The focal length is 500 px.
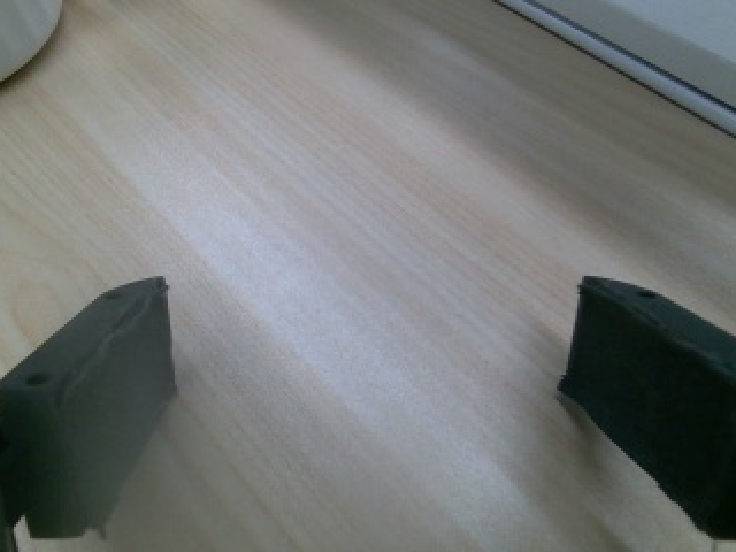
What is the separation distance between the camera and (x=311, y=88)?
14.0cm

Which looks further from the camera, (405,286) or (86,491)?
(405,286)

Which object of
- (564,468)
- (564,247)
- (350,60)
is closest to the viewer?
(564,468)

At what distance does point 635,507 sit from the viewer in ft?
0.308

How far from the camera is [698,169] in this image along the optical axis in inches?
5.25

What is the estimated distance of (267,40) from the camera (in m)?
0.149

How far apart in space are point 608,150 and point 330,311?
85mm

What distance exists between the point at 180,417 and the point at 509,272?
0.252 feet

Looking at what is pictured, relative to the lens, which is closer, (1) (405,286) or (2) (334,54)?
(1) (405,286)

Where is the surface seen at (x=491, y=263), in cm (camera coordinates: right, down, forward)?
(2.8, -0.3, 11.6)

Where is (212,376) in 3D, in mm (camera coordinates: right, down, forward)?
(-32, 20, 100)

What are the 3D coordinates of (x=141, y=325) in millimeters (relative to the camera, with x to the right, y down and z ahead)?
(-35, 8, 74)

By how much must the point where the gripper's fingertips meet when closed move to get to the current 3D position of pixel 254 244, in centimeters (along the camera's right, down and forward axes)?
(-2.6, -1.4, 0.2)

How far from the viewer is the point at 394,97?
0.460 ft

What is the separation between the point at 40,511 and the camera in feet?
0.194

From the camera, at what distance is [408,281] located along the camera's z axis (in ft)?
0.371

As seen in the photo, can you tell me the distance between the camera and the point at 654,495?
0.311ft

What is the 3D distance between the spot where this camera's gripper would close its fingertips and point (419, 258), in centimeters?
1.6

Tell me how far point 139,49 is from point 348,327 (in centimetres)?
11.0

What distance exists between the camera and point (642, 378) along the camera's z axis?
7.1cm

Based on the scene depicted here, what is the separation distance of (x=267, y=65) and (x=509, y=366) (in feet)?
0.350

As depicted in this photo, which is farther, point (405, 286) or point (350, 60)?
point (350, 60)

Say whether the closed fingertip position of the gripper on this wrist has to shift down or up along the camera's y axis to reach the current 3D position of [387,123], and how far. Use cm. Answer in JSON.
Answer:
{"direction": "up", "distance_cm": 4.8}

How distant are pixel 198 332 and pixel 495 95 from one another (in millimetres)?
102

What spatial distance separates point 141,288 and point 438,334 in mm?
60

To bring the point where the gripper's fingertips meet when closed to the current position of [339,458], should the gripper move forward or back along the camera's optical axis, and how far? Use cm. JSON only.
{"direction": "back", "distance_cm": 1.9}

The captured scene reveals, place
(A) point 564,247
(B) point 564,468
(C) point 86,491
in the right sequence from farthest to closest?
(A) point 564,247, (B) point 564,468, (C) point 86,491
